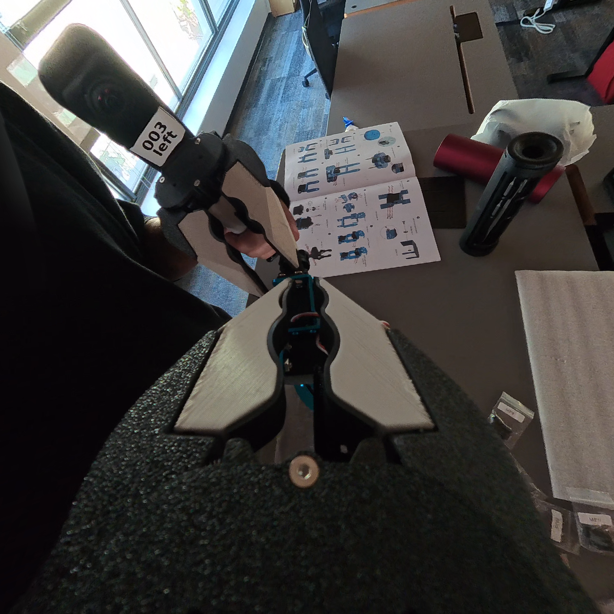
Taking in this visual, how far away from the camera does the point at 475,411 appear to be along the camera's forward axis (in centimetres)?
6.7

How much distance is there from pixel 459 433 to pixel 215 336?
0.079m

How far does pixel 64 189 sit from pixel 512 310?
1.898 feet

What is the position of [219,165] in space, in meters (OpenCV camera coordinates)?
(-0.066, -0.107, 0.196)

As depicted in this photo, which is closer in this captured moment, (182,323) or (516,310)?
(182,323)

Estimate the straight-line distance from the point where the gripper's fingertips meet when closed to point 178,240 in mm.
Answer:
110

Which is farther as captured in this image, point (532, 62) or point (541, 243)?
point (532, 62)

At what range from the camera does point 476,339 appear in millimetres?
394

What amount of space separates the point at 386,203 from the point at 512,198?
23.1cm

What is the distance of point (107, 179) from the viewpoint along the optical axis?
1756mm

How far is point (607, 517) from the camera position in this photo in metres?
0.287

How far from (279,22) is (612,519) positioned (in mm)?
5207

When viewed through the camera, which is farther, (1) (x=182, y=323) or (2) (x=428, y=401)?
(1) (x=182, y=323)

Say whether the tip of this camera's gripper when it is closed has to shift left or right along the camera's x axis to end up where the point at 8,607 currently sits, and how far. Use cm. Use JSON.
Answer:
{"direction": "left", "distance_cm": 20.3}

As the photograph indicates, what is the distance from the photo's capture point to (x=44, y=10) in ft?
4.527

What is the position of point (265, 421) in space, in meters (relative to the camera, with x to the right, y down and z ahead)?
(-0.011, 0.031, 0.070)

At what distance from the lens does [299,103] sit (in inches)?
103.57

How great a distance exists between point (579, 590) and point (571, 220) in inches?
23.57

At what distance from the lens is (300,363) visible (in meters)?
0.140

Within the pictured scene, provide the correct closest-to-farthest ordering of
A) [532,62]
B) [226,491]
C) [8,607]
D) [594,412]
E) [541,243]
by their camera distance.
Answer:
[226,491] < [8,607] < [594,412] < [541,243] < [532,62]

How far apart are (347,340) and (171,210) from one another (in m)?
0.190

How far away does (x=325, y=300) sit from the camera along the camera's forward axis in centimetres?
11.4

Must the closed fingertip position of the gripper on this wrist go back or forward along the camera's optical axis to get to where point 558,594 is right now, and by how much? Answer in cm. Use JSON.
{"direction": "back", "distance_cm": 11.2}

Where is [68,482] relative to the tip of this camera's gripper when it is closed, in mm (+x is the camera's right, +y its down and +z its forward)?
(-188, 154, 52)

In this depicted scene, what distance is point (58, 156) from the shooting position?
253mm

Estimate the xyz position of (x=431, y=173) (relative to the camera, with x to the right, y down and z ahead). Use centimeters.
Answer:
(26.2, -28.1, 54.1)

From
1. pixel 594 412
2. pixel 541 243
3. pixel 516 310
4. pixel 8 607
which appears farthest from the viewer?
pixel 541 243
